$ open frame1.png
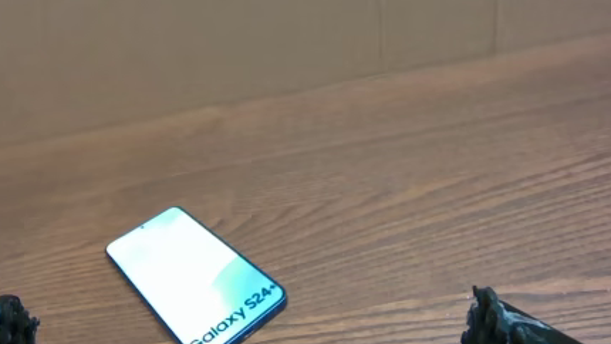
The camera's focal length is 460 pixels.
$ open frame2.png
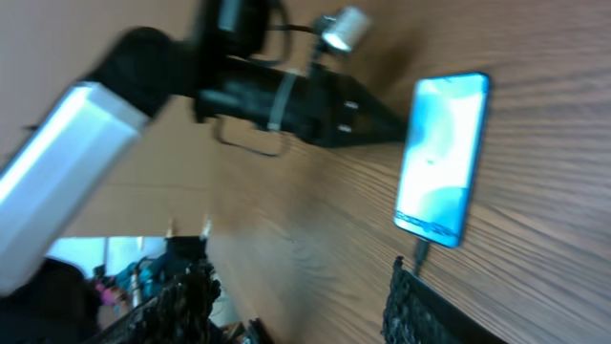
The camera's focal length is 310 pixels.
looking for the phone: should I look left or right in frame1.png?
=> left
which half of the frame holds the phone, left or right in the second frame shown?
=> right
